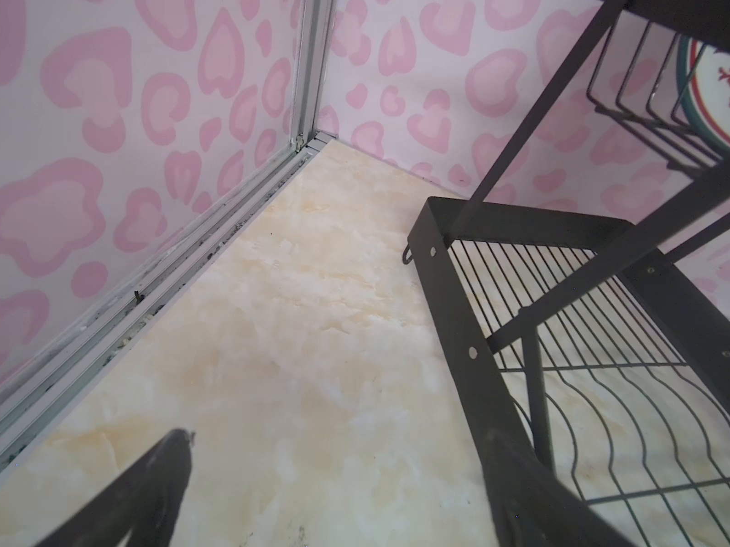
Input: Give the depth of the spot at 695,510 relative to the camera. Answer in inches. Number only.
Output: 10.6
Input: What distance separates the spot at 594,479 from the camera? Answer in inches. Number only.
Output: 10.3
Input: At what distance from the camera does the spot at 656,419 appear? Answer in inches. Number only.
Output: 12.5
Input: how far is it the spot at 226,92 to the spot at 665,307
Answer in inches. Number only.
Output: 20.8
Input: How much is the distance from the spot at 594,479 to the spot at 435,68? Answer in inches. Number only.
Output: 17.6
Input: Camera distance of the spot at 226,92? Answer in inches. Number only.
Output: 12.9
Input: Depth to the spot at 1,75, please. Answer in inches. Number only.
Output: 6.0
